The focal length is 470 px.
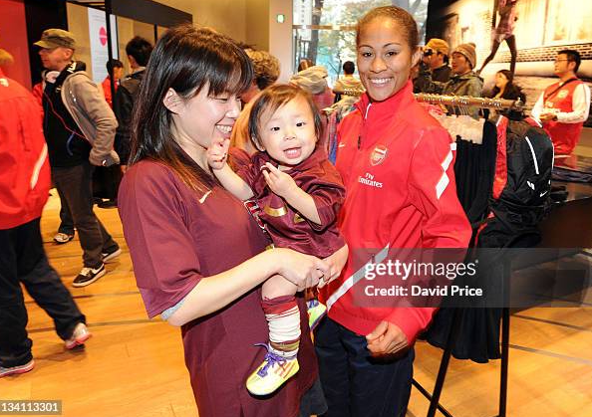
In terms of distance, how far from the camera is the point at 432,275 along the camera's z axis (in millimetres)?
1468

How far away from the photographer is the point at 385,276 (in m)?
1.53

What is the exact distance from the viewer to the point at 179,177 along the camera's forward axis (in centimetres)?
104

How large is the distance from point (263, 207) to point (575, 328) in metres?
3.21

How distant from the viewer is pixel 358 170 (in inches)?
61.1

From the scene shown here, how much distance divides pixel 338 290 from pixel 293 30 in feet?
34.6

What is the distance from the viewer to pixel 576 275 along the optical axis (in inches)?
161

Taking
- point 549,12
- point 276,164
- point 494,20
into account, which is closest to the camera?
point 276,164

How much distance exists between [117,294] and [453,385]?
2632mm

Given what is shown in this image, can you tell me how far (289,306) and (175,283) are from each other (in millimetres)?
336

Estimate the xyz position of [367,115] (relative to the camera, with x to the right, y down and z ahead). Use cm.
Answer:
(24, -32, 162)

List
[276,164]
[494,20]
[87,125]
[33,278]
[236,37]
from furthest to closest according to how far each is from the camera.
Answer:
[236,37] > [494,20] > [87,125] > [33,278] > [276,164]

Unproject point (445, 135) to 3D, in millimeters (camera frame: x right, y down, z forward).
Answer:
(455, -220, 1429)

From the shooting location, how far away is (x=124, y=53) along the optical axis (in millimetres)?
7800

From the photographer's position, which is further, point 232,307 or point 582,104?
point 582,104

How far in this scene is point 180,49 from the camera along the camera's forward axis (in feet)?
3.38

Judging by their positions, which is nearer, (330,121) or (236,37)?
(330,121)

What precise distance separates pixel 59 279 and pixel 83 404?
80cm

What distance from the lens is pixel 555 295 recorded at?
397 cm

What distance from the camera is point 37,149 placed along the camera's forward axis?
2.70 meters

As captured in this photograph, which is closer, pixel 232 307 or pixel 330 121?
pixel 232 307

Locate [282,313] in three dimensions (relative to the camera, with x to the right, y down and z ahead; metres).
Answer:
(-0.03, 0.26, 1.19)

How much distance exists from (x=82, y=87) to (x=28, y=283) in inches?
61.4
